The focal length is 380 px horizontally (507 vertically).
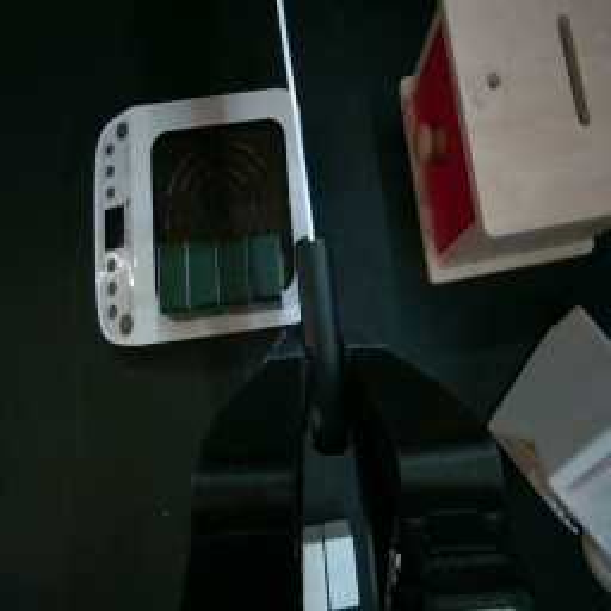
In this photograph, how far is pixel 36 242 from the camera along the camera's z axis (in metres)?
0.315

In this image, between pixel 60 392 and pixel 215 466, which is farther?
pixel 60 392

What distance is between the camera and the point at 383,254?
0.325 meters

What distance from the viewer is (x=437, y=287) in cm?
32.3

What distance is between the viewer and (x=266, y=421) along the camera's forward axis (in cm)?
8.5

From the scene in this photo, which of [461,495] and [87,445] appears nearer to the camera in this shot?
[461,495]

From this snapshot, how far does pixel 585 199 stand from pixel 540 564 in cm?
21.5

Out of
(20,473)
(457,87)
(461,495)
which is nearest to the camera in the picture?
(461,495)

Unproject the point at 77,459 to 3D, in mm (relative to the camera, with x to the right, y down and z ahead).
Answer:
(-181, 92, 292)

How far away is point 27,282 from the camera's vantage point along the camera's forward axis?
1.017 feet

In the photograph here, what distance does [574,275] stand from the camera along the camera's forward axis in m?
0.329

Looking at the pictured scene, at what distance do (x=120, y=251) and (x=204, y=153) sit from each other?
0.281ft

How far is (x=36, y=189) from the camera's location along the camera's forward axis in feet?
1.055

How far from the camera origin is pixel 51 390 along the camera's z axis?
0.979 feet

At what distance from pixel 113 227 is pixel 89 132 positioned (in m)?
0.092

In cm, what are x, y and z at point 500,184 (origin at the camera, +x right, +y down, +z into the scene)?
(11.7, -5.4, 22.7)

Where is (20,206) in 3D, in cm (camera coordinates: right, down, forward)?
(-24.7, -6.3, 31.9)

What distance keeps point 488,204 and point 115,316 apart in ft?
0.876

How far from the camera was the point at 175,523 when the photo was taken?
28.8 cm

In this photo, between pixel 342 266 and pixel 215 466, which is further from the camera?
pixel 342 266

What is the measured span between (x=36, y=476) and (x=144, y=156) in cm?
20.5

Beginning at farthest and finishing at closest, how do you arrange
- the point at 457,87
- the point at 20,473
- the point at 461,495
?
the point at 20,473
the point at 457,87
the point at 461,495

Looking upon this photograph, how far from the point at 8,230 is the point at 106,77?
13.1cm
